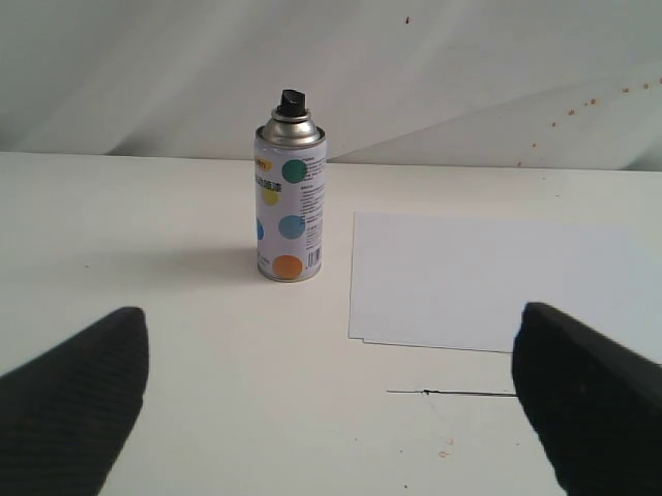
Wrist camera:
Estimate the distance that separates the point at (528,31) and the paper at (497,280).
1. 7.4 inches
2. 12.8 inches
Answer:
2. 12.8 inches
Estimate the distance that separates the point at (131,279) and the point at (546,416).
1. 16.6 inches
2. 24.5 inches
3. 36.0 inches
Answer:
1. 16.6 inches
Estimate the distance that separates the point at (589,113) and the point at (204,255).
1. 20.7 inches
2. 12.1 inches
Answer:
1. 20.7 inches
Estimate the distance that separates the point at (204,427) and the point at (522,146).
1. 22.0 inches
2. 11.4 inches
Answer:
1. 22.0 inches
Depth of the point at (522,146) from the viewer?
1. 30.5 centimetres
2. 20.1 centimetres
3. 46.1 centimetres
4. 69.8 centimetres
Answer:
4. 69.8 centimetres
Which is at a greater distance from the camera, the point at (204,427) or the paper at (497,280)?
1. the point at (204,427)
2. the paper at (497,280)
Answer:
2. the paper at (497,280)
